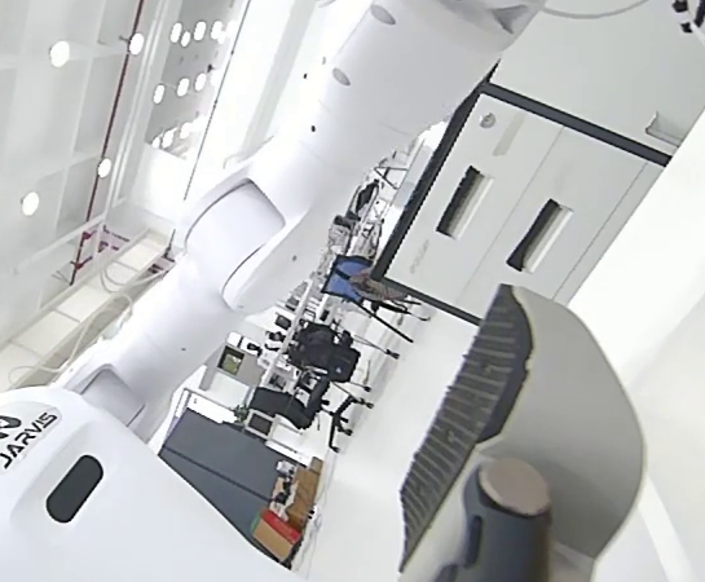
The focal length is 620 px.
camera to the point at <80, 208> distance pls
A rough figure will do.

about 686 cm

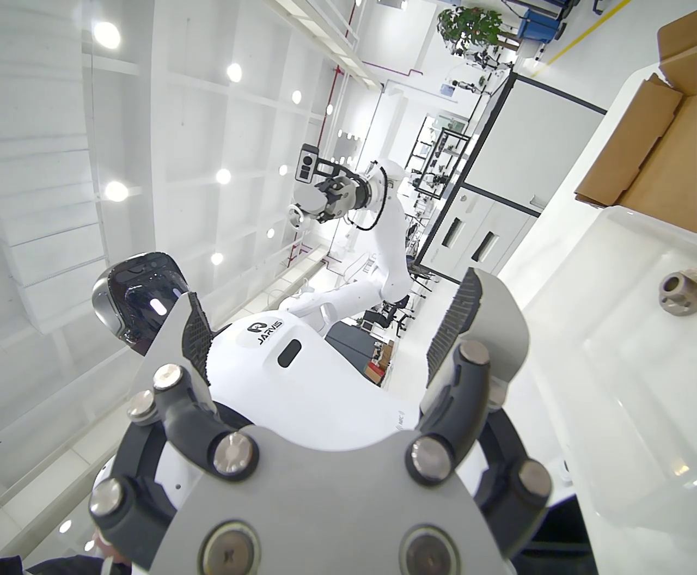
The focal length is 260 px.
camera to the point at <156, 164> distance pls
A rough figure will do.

about 363 cm

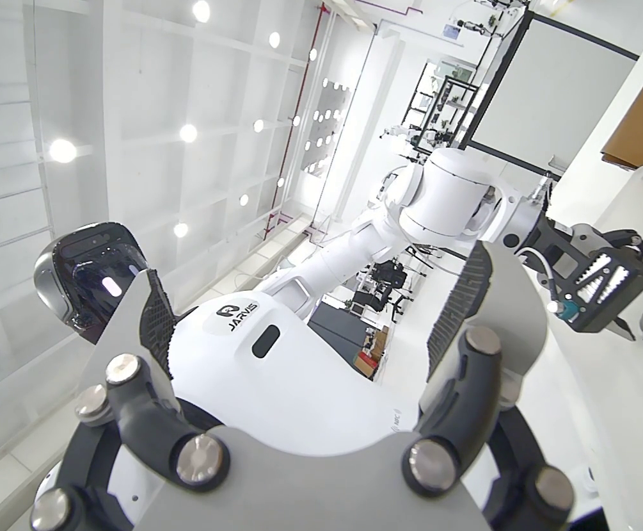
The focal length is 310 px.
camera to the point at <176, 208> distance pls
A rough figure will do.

about 519 cm

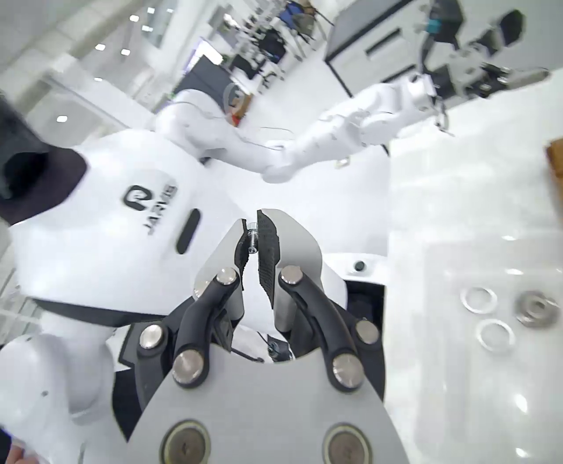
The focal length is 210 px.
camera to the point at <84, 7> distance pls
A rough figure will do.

about 380 cm

